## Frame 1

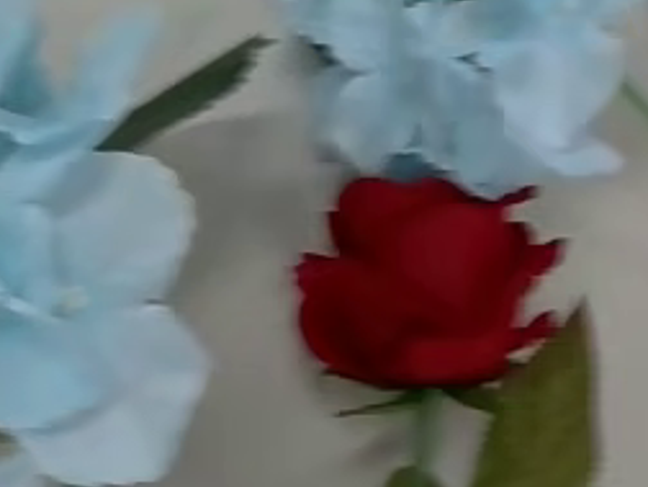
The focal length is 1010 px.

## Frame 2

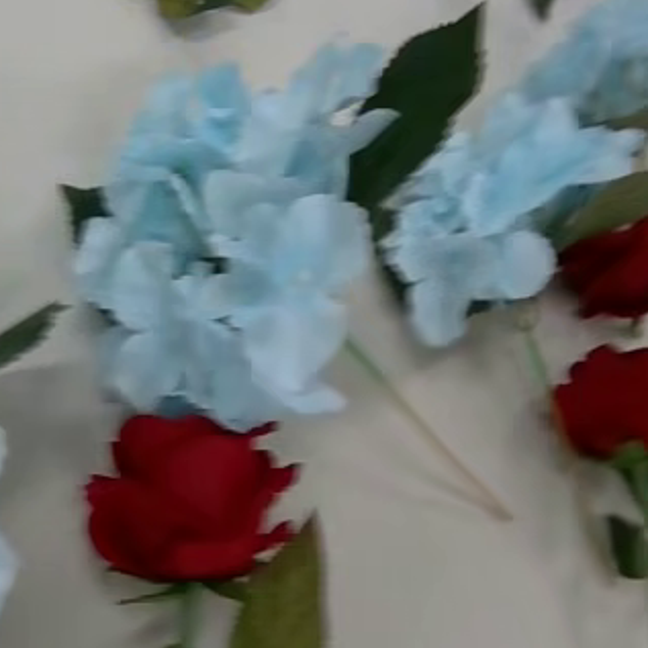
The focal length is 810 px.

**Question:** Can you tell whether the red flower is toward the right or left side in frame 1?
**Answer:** right

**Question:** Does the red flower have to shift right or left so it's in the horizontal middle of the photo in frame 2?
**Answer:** right

